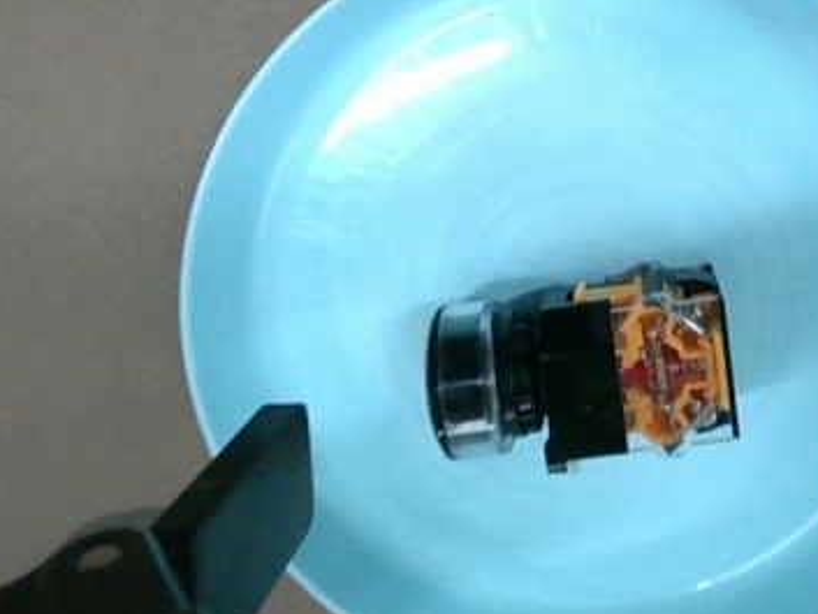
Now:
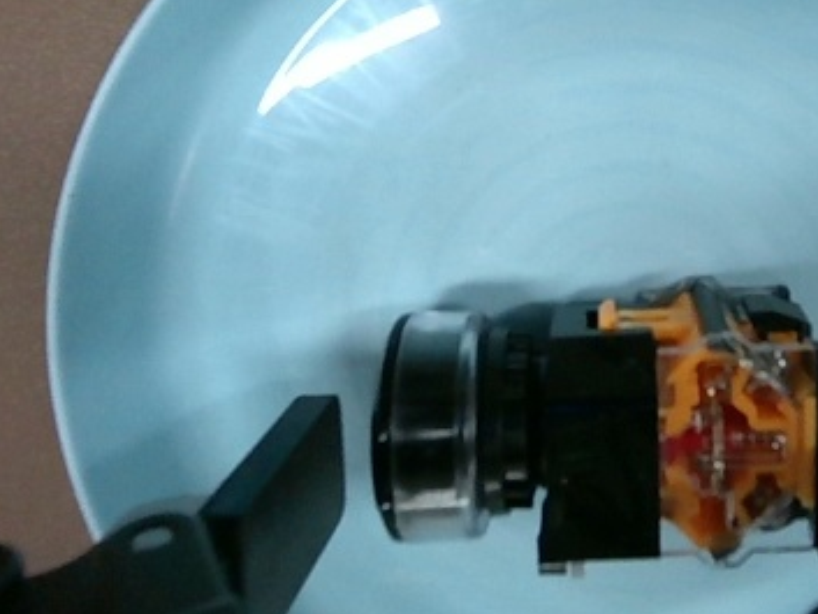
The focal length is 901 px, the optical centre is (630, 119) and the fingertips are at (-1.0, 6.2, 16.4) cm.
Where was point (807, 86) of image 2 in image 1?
[703, 128]
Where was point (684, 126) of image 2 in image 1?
[620, 156]
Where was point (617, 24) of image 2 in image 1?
[568, 87]
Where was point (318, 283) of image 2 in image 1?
[364, 275]
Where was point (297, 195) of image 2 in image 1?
[347, 214]
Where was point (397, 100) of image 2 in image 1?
[415, 145]
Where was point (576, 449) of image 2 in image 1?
[563, 383]
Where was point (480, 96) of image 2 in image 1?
[474, 140]
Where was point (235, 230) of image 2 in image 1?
[304, 240]
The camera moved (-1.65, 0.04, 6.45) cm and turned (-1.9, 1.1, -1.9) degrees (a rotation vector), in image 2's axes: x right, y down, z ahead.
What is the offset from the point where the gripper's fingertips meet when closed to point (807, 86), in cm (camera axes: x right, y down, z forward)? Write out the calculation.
In image 1: (703, 128)
Lens distortion: small
Without the rotation = (703, 128) rotated by (1.9, -1.1, 1.9) degrees = (686, 100)
Shift in x = 686 − 807 = -121 px
Pixels from centre = 686 − 630 = 56 px
Depth = (focal length × move right − pixels from centre × move ahead) / shift = (901 × (-1.65) − 56 × 6.45) / (-121) = (-1486.65 − 361.2) / (-121) = -1847.85 / (-121) = 15.3 cm
Right of the camera = (x − centre x) × depth / focal length = (807 − 630) × 15.3 / 901 = 3.0 cm
Down from the camera = (y − centre y) × depth / focal length = (86 − 119) × 15.3 / 901 = -0.6 cm
From the fingertips = (right, down, depth) − fingertips = (3.0, -0.6, 15.3) − (-1.0, 6.2, 16.4) = (4.0, -6.8, -1.1) cm
Between the fingers? no
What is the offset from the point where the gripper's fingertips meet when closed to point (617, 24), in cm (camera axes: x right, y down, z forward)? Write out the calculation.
In image 1: (568, 87)
Lens distortion: small
Without the rotation = (568, 87) rotated by (1.9, -1.1, 1.9) degrees = (552, 55)
Shift in x = 552 − 617 = -65 px
Pixels from centre = 552 − 630 = -78 px
Depth = (focal length × move right − pixels from centre × move ahead) / shift = (901 × (-1.65) − (-78) × 6.45) / (-65) = (-1486.65 − (-503.1)) / (-65) = -983.55 / (-65) = 15.1 cm
Right of the camera = (x − centre x) × depth / focal length = (617 − 630) × 15.1 / 901 = -0.2 cm
Down from the camera = (y − centre y) × depth / focal length = (24 − 119) × 15.1 / 901 = -1.6 cm
From the fingertips = (right, down, depth) − fingertips = (-0.2, -1.6, 15.1) − (-1.0, 6.2, 16.4) = (0.8, -7.8, -1.3) cm
Between the fingers? no
